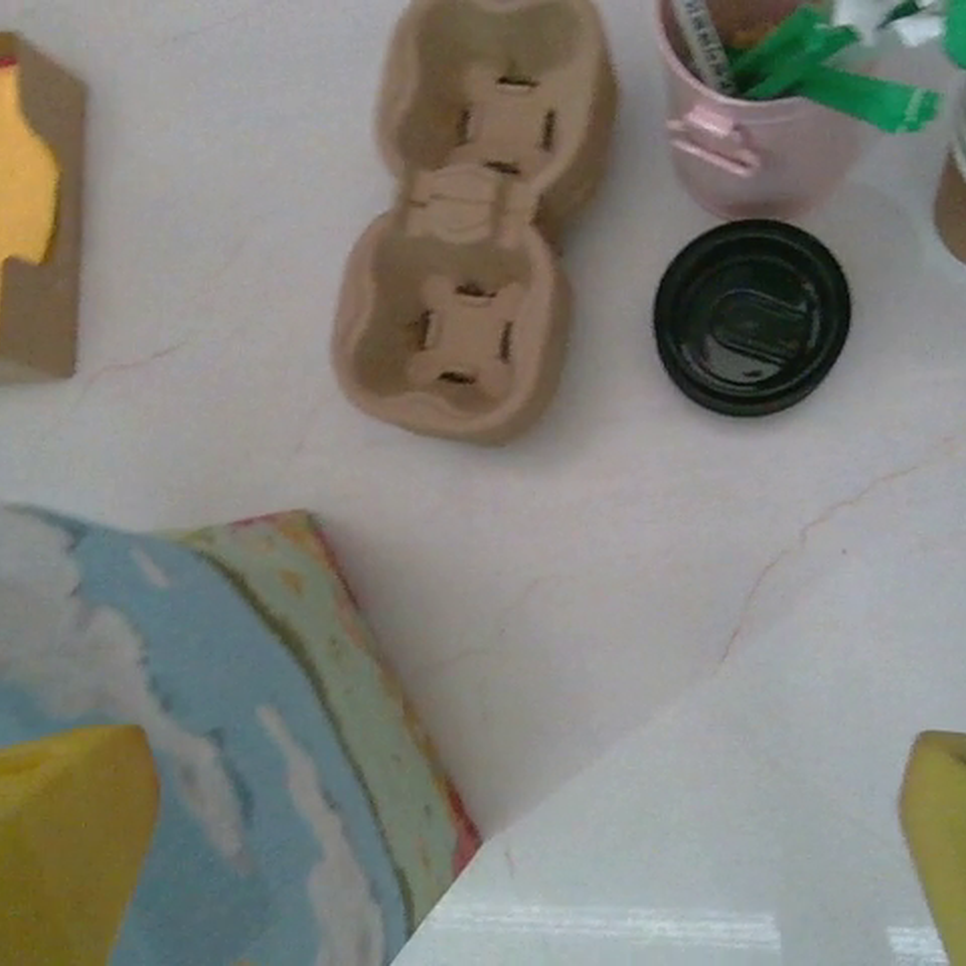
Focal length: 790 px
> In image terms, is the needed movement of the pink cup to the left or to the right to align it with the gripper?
left
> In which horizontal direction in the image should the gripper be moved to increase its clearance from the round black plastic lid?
left
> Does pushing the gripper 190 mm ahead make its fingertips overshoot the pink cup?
no
